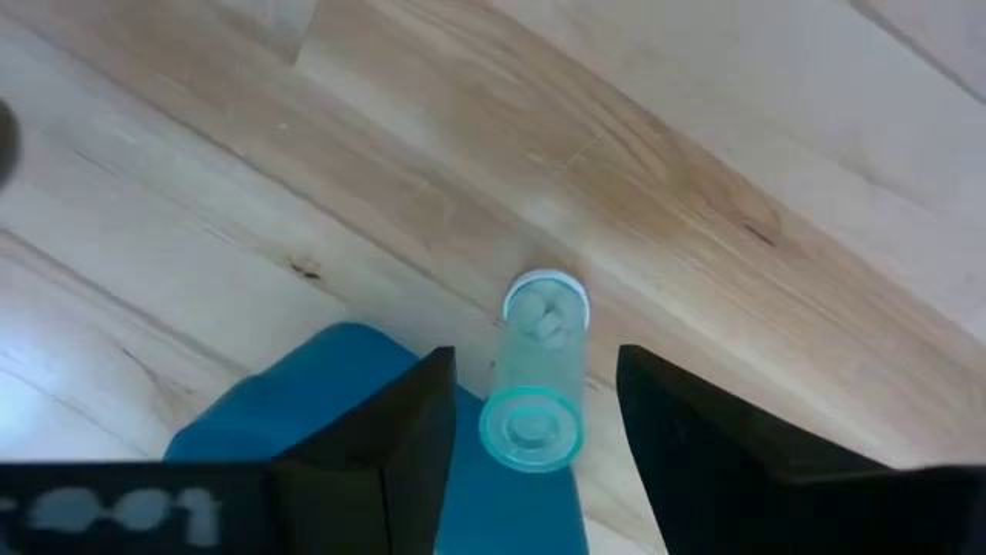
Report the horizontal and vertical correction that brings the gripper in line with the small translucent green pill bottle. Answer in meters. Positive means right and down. (-0.003, +0.002)
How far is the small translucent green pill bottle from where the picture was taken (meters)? 0.109
